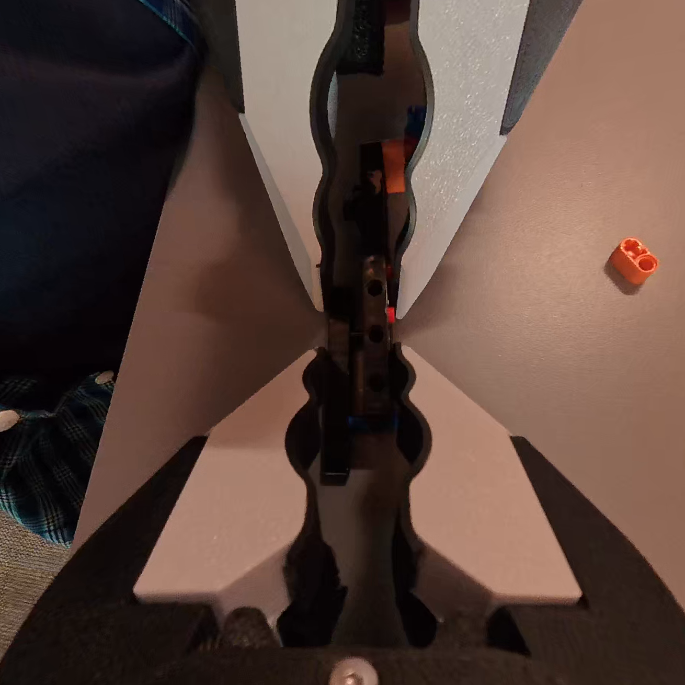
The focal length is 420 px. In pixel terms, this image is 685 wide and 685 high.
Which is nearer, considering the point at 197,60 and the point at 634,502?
the point at 634,502

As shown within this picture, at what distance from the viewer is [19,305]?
6.42 inches

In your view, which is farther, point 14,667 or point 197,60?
point 197,60

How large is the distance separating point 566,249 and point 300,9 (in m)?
0.114

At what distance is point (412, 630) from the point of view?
0.397ft

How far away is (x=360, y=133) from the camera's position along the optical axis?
0.194m

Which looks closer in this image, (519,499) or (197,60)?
(519,499)

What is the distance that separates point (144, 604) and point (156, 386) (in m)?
0.119

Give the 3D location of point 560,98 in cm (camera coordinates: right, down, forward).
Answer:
(9.0, -9.8, 18.4)

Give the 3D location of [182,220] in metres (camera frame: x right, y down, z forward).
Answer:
(-0.069, -0.050, 0.193)

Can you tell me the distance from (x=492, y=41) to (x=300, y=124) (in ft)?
0.165

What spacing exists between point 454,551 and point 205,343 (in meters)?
0.132

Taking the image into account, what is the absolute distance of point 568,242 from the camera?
16.1 centimetres

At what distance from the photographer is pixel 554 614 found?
0.180 ft

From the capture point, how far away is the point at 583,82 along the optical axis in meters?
0.185

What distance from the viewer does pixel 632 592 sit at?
0.188ft

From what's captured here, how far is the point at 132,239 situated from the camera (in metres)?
0.189

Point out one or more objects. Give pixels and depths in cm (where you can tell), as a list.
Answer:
- blue pin (367, 423): 14.3 cm
- assembly (373, 325): 14.0 cm
- orange connector (394, 168)
